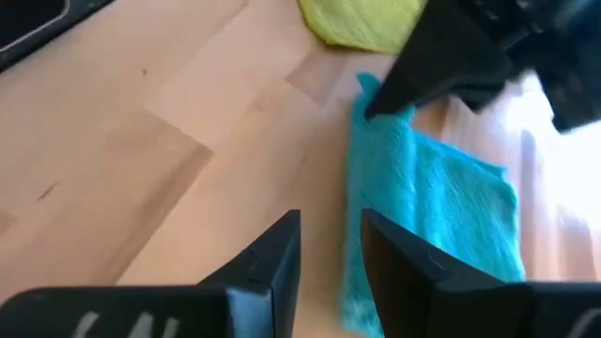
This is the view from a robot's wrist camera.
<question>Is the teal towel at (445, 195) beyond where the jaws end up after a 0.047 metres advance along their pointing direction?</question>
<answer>yes</answer>
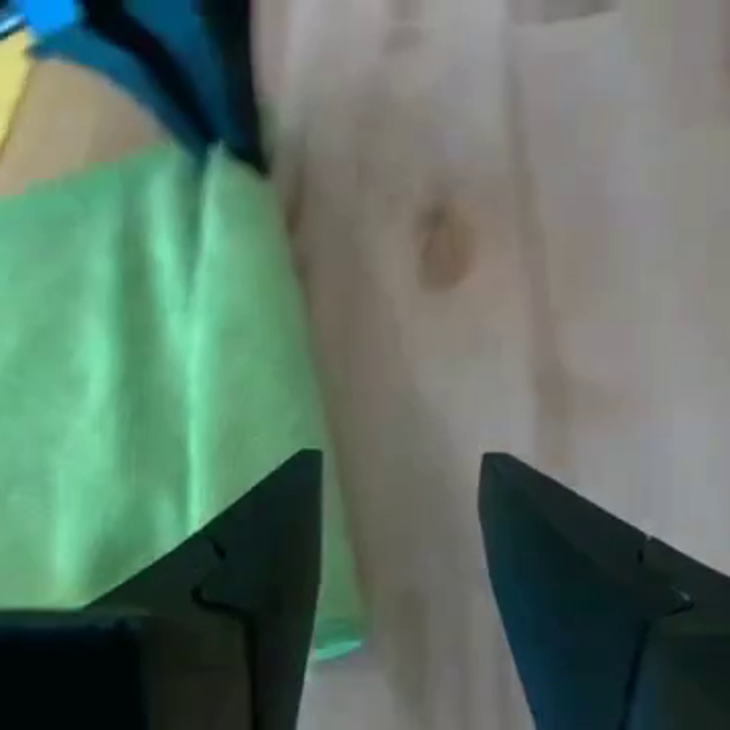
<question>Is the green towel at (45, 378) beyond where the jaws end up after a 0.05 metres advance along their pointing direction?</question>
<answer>yes</answer>
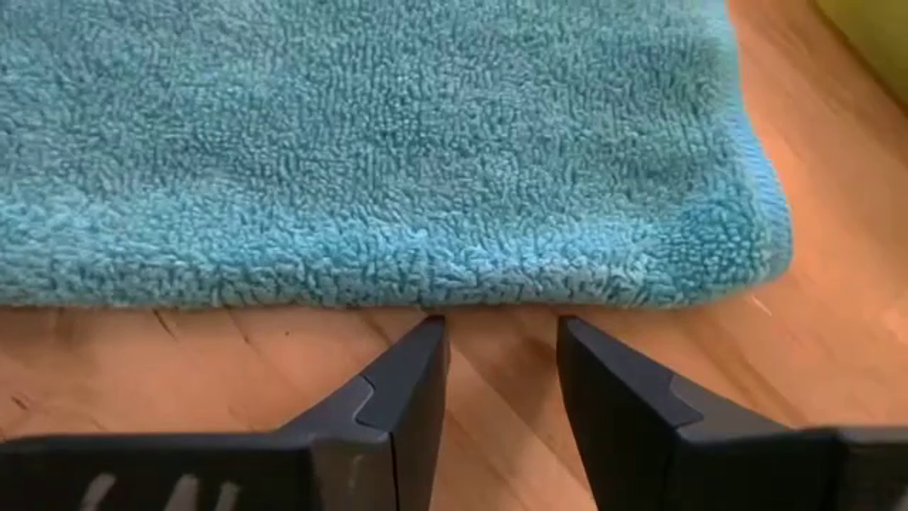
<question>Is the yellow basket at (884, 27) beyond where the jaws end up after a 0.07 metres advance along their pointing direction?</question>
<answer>no</answer>
